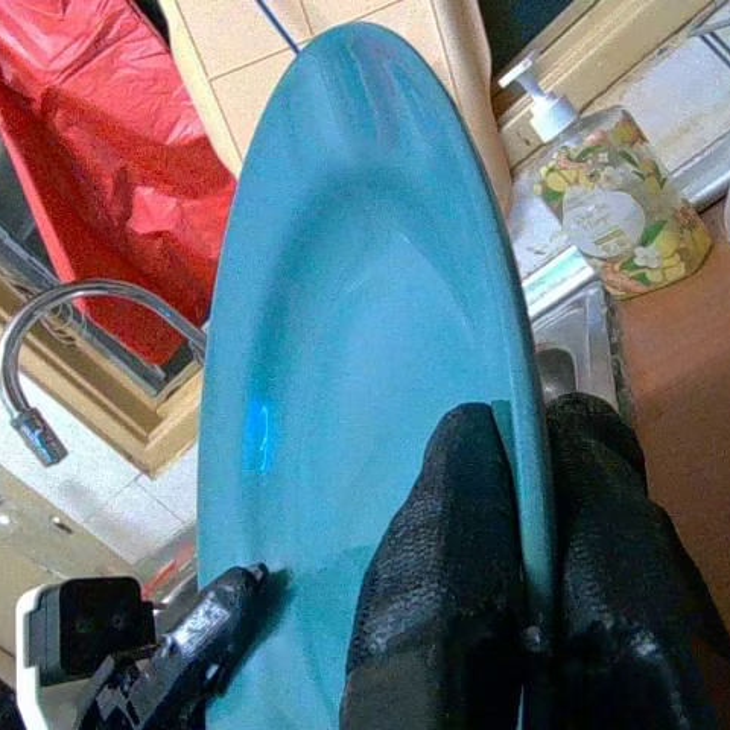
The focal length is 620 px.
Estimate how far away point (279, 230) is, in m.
0.20
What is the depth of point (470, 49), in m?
0.53
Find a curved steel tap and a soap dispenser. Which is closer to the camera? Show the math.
Curved steel tap: at (29, 425), depth: about 58.4 cm
Soap dispenser: at (615, 201), depth: about 41.9 cm
Compare the depths: 41.9 < 58.4
Closer to the camera: soap dispenser
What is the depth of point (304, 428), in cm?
22.3
